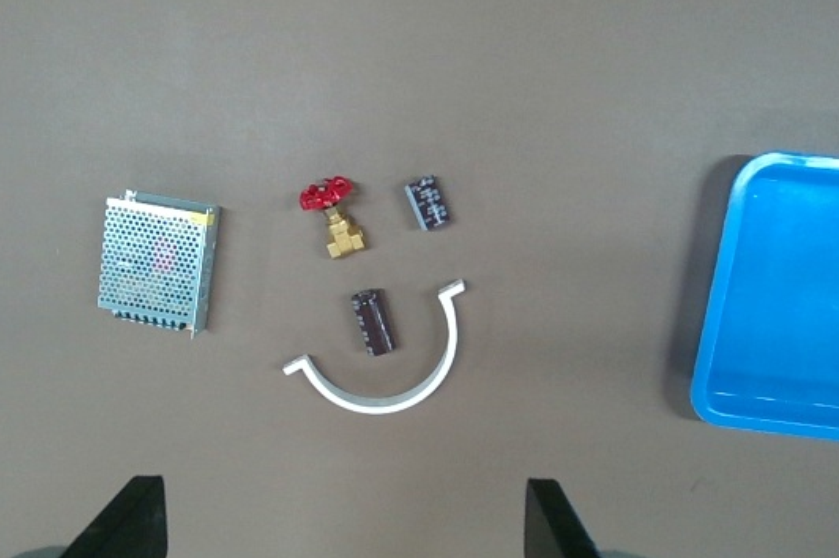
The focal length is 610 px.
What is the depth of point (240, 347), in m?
0.639
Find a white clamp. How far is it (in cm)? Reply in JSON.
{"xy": [338, 396], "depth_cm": 62.0}
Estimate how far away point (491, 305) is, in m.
0.615
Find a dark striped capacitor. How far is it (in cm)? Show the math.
Position in the image: (369, 301)
Edge pixels: (366, 291), (380, 354)
Size in pixels = sqrt((380 - 366)**2 + (354 - 291)**2) = 65 px
Actual size ~ 6.4 cm
Distance = focal length * actual size / size in pixels = 610 * 6.4 / 65 = 60.1 cm
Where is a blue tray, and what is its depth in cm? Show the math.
Position in the image: (790, 357)
Edge pixels: (785, 432), (814, 156)
Size in pixels = sqrt((814 - 785)**2 + (432 - 156)**2) = 278 px
Actual size ~ 26.2 cm
Distance = focal length * actual size / size in pixels = 610 * 26.2 / 278 = 57.5 cm
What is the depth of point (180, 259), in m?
0.593
